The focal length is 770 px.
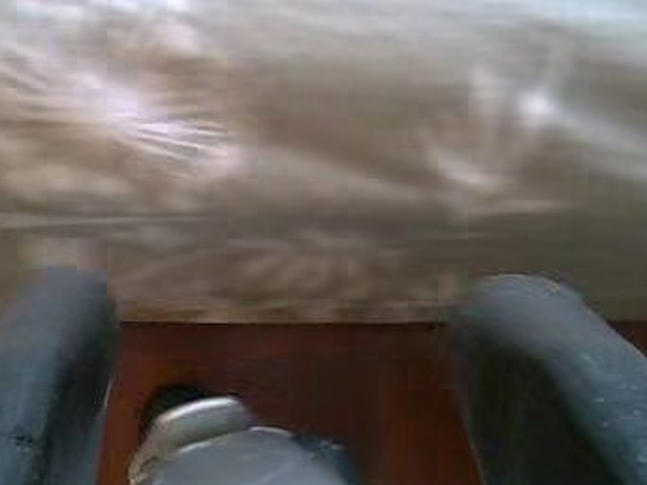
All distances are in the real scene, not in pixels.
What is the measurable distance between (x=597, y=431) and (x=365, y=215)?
216 mm

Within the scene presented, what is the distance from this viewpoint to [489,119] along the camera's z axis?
265 millimetres

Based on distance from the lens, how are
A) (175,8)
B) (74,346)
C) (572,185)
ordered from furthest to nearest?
1. (572,185)
2. (175,8)
3. (74,346)

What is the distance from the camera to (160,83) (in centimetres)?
24.5

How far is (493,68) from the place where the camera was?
0.850 ft

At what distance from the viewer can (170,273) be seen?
328 millimetres

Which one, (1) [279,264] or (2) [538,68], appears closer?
(2) [538,68]

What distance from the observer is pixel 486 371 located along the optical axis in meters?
0.094

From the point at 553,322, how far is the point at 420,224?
206 mm

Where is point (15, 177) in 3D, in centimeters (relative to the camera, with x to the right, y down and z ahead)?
(-10.7, -2.3, 25.2)

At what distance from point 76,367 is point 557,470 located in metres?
0.049

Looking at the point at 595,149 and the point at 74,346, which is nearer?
the point at 74,346

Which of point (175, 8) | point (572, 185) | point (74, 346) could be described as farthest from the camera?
point (572, 185)

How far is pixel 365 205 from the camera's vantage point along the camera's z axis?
0.919 ft

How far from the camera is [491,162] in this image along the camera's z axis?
27.3cm

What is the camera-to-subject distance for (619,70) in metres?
0.266

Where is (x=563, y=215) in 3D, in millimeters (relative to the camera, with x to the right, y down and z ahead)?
(88, -10, 293)

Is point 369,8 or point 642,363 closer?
point 642,363

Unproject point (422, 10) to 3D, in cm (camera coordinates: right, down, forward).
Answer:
(3.1, -7.5, 25.2)

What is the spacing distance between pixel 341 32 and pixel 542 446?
192mm

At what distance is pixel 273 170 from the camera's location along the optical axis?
265 millimetres

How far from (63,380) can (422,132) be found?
209mm

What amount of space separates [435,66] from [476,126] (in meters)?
0.026
